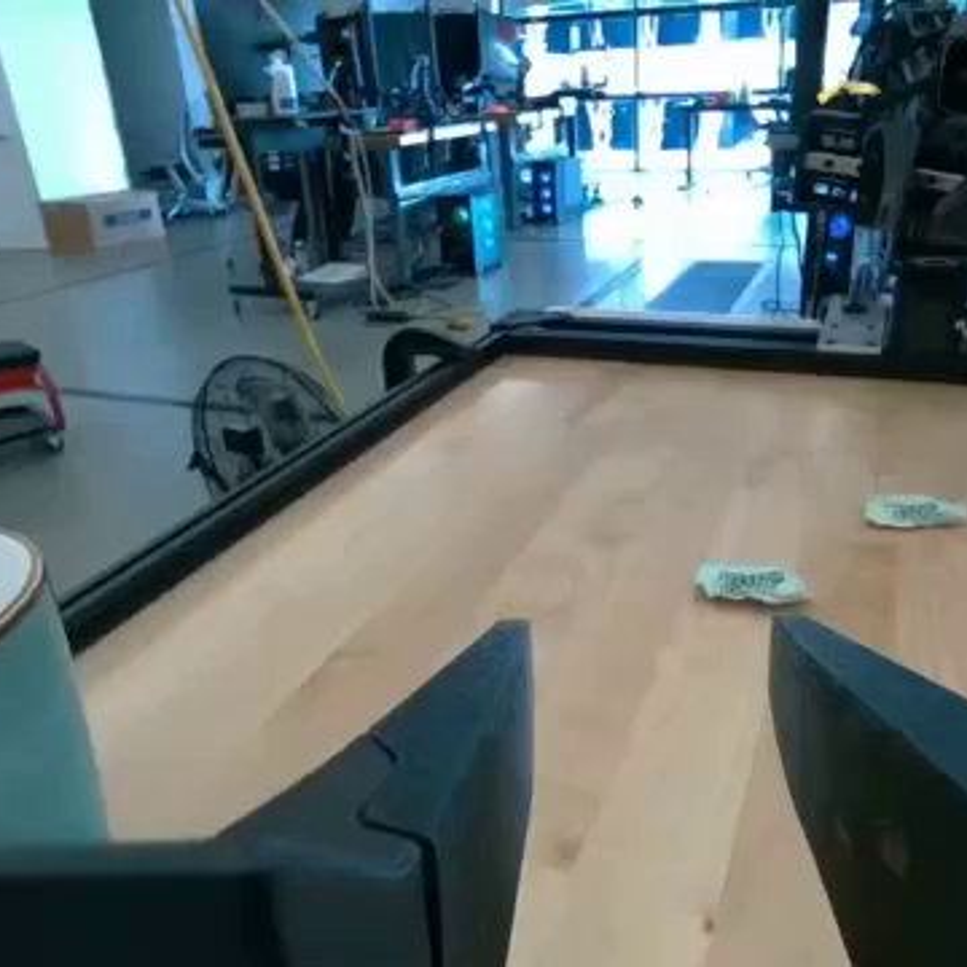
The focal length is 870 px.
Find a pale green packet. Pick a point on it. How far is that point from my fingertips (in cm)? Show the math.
Where the fingertips would meet: at (647, 645), depth ≈ 11.0 cm
Pale green packet: at (734, 581), depth ≈ 41.5 cm
Ahead = object depth - fingertip depth = 41.5 - 11.0 = 30.5 cm
Right of the fingertips ≈ 7.0 cm
Down from the fingertips ≈ 2.3 cm
Straight-line distance = √(ahead² + right² + down²) = √(30.5² + 7.0² + 2.3²) = 31.4 cm
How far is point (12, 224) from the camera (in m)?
4.854
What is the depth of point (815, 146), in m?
0.526
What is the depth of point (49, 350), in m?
4.026
